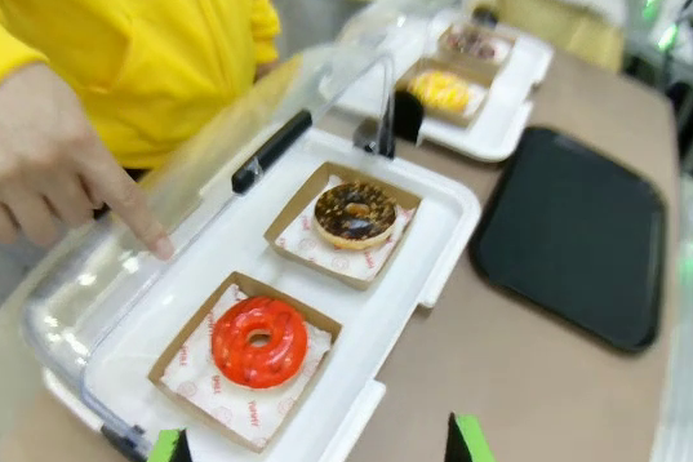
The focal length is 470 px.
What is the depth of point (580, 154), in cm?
59.9
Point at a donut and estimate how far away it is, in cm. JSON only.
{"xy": [261, 336], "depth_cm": 44.7}
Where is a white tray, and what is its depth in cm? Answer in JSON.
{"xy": [491, 137], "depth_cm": 61.3}
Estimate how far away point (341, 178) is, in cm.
56.1
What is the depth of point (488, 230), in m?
0.525
